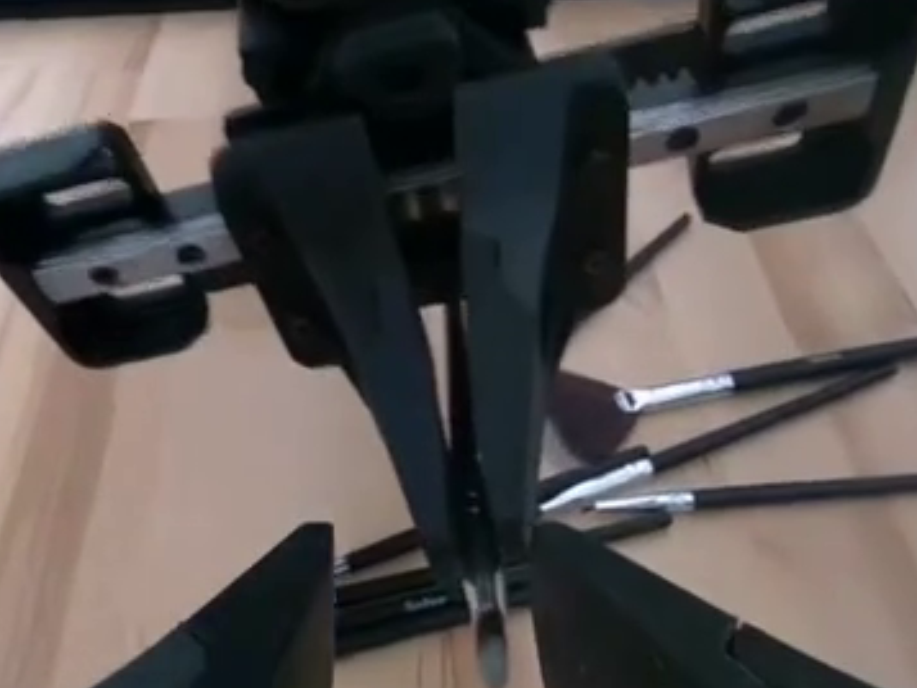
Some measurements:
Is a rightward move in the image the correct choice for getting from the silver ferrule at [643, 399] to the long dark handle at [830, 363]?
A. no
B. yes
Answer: B.
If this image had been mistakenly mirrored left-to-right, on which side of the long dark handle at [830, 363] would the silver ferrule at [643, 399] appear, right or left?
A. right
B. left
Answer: A.
